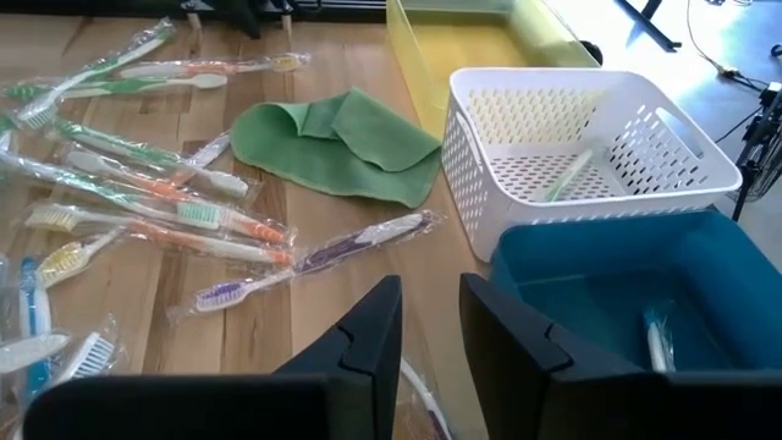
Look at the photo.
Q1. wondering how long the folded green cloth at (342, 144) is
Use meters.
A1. 0.175 m

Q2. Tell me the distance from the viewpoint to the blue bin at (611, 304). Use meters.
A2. 0.298 m

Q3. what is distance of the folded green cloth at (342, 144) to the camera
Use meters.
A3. 0.362 m

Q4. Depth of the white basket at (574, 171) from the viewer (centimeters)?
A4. 36.7 cm

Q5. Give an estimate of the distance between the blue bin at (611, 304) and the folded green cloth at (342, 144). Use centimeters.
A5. 25.8 cm

